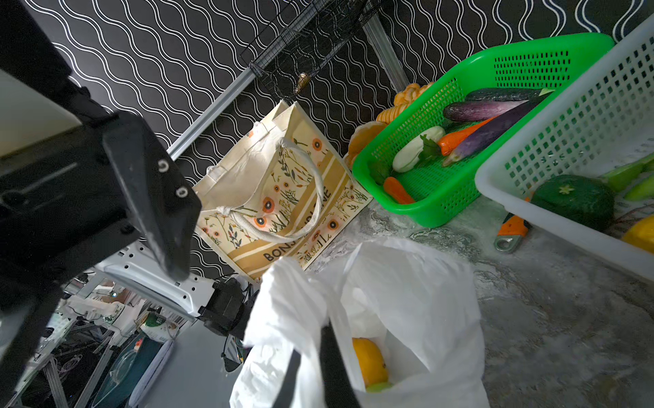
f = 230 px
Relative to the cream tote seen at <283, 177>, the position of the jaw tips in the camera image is lower.
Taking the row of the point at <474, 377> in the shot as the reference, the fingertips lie above it.
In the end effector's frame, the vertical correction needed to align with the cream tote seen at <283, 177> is 8.3 cm down.
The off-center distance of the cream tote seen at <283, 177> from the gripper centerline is 5.9 cm left.
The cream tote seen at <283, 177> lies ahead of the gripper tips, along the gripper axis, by 36.4 cm.
